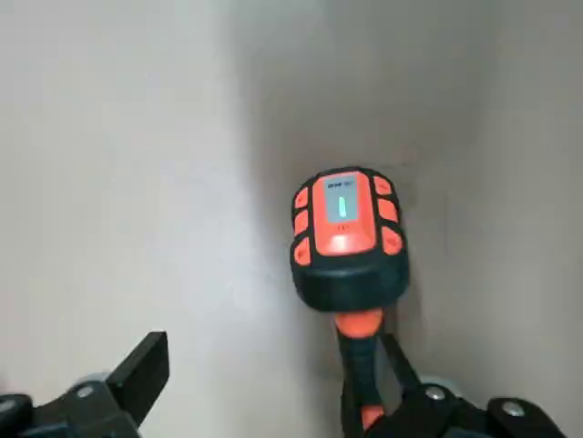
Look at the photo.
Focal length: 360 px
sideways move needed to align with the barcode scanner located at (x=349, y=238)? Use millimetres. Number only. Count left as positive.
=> -38
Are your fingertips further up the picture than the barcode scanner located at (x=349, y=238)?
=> No.
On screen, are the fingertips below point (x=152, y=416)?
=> No.
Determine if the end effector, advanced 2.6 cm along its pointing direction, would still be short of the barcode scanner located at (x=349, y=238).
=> Yes.
